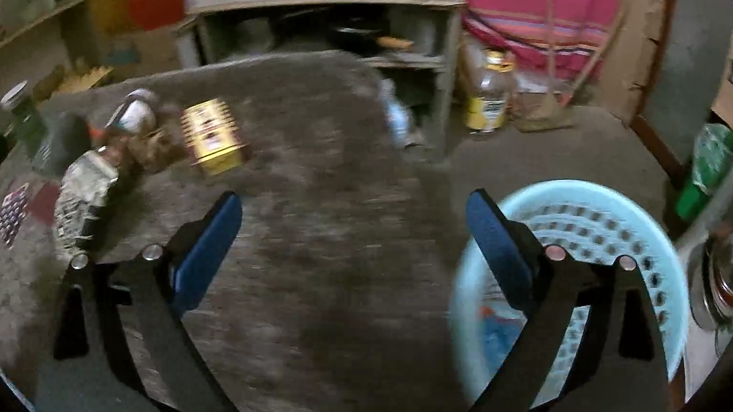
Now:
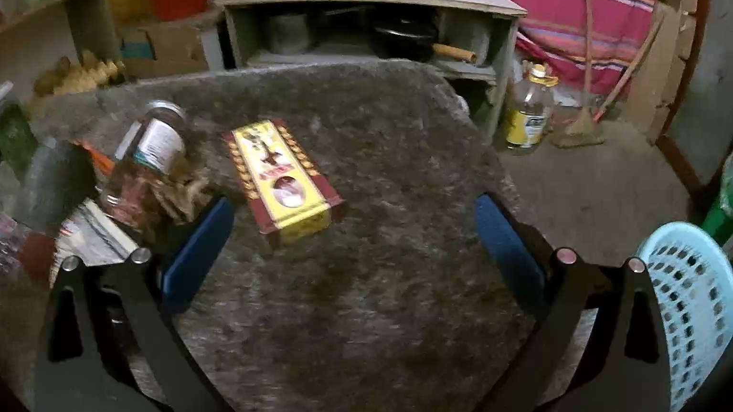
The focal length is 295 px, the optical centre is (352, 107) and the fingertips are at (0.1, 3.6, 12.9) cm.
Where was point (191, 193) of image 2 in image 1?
[150, 143]
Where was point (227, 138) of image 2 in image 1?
[183, 112]
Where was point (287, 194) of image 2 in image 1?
[212, 141]
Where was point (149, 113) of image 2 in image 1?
[128, 97]
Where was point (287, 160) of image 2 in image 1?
[219, 122]
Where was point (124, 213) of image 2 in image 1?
[109, 158]
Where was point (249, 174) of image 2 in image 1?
[191, 132]
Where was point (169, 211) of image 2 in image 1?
[138, 158]
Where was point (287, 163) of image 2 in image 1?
[218, 124]
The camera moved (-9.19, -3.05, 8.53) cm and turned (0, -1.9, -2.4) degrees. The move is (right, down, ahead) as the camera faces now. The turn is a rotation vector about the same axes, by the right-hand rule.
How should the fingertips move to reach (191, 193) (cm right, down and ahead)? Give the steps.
Match in image 1: (150, 143)
Lens distortion: too large to triangulate
Depth ≈ 17.5 cm
Right of the camera ≈ -11.2 cm
Down from the camera ≈ 6.0 cm
Offset = (right, down, depth) - fingertips = (-11.2, 6.0, 17.5) - (0.1, 3.6, 12.9) = (-11.3, 2.4, 4.6) cm
If I closed now, would that point be between the fingertips? no
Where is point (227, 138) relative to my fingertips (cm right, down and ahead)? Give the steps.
Match in image 1: (183, 112)
Lens distortion: too large to triangulate
Depth ≈ 24.9 cm
Right of the camera ≈ -11.4 cm
Down from the camera ≈ 2.8 cm
Offset = (right, down, depth) - fingertips = (-11.4, 2.8, 24.9) - (0.1, 3.6, 12.9) = (-11.5, -0.8, 12.0) cm
If I closed now, would that point be between the fingertips? no
